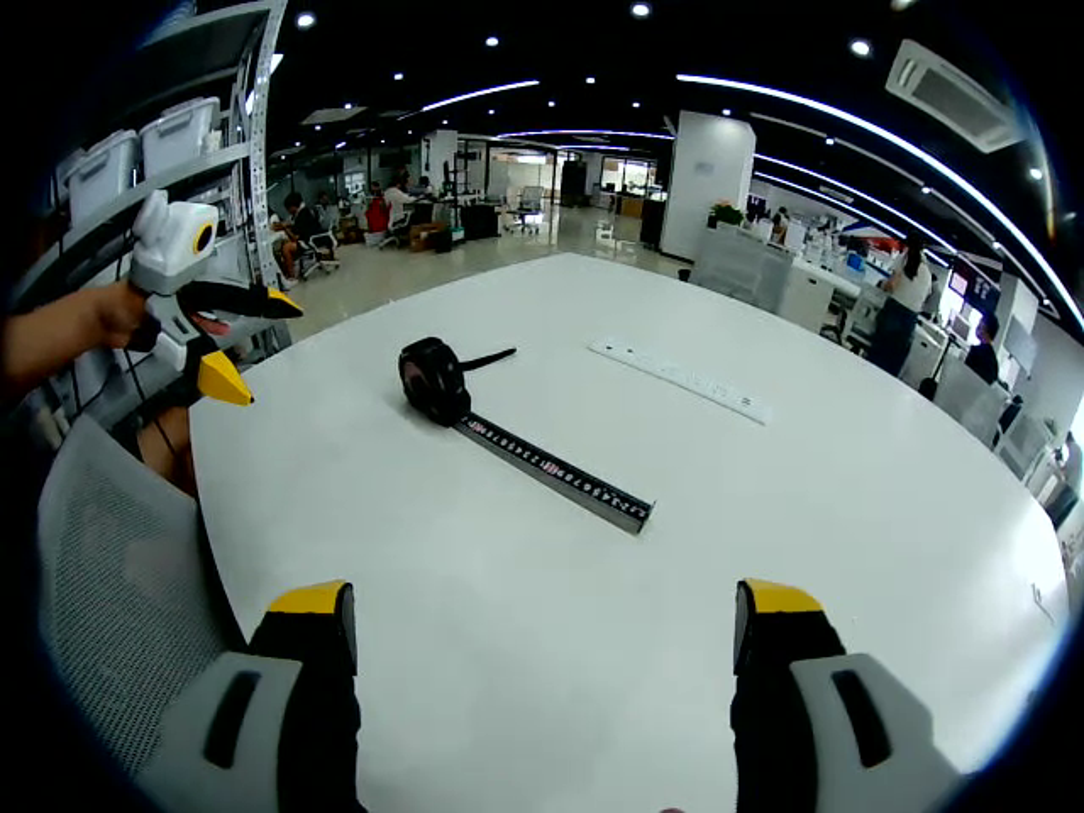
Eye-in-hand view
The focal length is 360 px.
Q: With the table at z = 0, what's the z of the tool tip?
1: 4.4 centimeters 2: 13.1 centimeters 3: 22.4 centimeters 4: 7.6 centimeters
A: 2
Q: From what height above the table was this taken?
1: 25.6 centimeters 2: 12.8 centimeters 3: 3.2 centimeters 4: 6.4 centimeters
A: 1
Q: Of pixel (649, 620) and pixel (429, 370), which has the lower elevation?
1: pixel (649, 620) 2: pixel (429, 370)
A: 1
